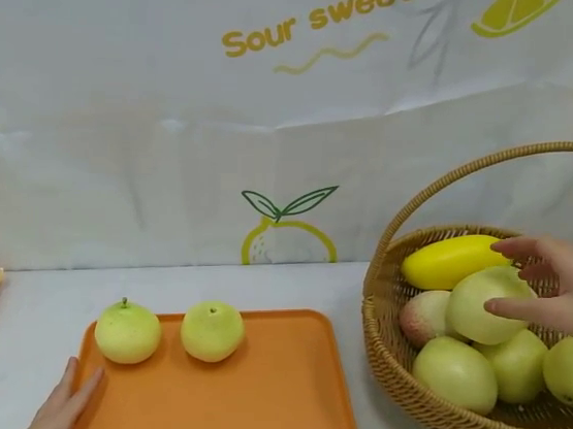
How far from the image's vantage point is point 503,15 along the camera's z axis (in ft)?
1.707

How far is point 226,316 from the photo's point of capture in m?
0.507

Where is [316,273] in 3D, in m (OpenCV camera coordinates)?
(0.039, 0.087, 0.647)

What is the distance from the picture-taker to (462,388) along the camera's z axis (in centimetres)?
44.9

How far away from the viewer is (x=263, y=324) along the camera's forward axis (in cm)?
59.3

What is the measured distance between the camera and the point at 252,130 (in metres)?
0.515

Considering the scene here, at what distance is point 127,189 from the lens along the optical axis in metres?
0.578

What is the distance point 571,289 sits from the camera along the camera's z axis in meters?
0.368

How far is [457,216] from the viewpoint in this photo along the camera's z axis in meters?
0.663

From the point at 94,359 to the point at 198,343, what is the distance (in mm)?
131

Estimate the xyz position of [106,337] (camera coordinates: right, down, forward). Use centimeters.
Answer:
(-19.5, 14.8, 49.3)

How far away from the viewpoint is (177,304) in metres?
0.643

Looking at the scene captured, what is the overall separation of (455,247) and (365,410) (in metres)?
0.227

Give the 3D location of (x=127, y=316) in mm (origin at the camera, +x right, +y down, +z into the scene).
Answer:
(-171, 121, 495)
